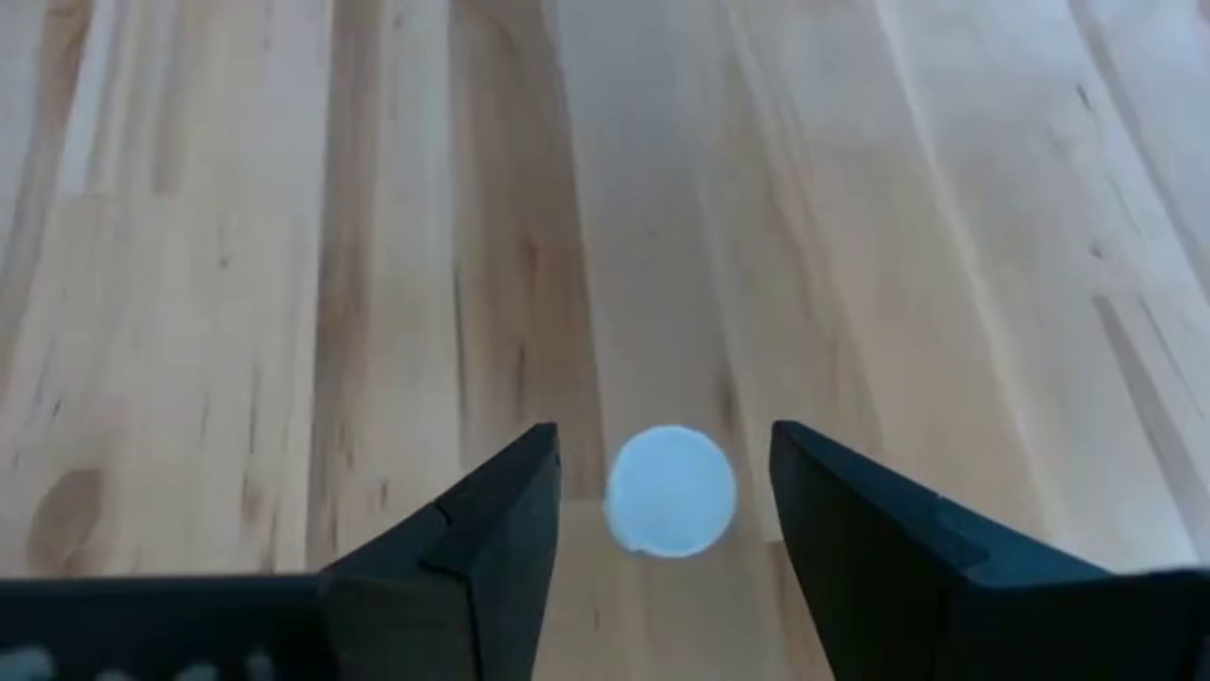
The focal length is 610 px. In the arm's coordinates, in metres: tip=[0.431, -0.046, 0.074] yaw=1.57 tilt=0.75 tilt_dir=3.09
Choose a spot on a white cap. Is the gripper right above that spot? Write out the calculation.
White cap: at (670, 488)
Spot straight below the gripper: (665, 464)
Gap right in the picture ~ 0.001 m
Gap up in the picture ~ -0.005 m
Picture right, in the arm's axes = (cos(yaw), sin(yaw)) = (cos(1.57), sin(1.57)) = (0.001, 1.000)
Picture up, in the arm's axes = (-sin(yaw), cos(yaw)) = (-1.000, 0.001)
Move = gap right * picture right + gap up * picture up = 0.001 * (0.001, 1.000) + (-0.005) * (-1.000, 0.001) = (0.005, 0.001) m
Target = tip + move = (0.431, -0.046) + (0.005, 0.001) = (0.436, -0.045) m
Length of the move = sqrt(0.005**2 + 0.001**2) = 0.005 m
Lined up (within 0.02 m)? 0.005 < 0.02, so yes
